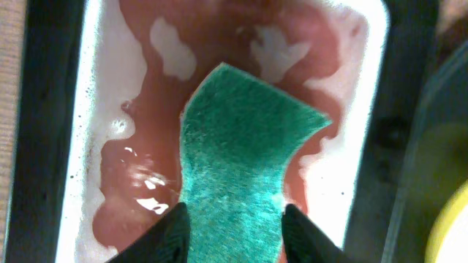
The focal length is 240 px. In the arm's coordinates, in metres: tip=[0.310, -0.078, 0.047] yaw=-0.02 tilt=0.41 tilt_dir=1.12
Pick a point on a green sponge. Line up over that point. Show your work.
Green sponge: pixel (249, 125)
Going straight down, the gripper lands at: (223, 190)
Gap right in the picture ≈ 0.013 m
Gap up in the picture ≈ 0.035 m
Picture right, in the arm's axes = (cos(yaw), sin(yaw)) = (cos(-0.02), sin(-0.02)) = (1.000, -0.020)
Picture up, in the arm's axes = (-sin(yaw), cos(yaw)) = (0.020, 1.000)
Move = gap right × picture right + gap up × picture up = 0.013 × (1.000, -0.020) + 0.035 × (0.020, 1.000) = (0.014, 0.035) m
Target = tip + move = (0.310, -0.078) + (0.014, 0.035) = (0.324, -0.043) m
Distance to move = √(0.014² + 0.035²) = 0.038 m
Lined up before the move (within 0.02 m)? 0.038 ≥ 0.02, so no
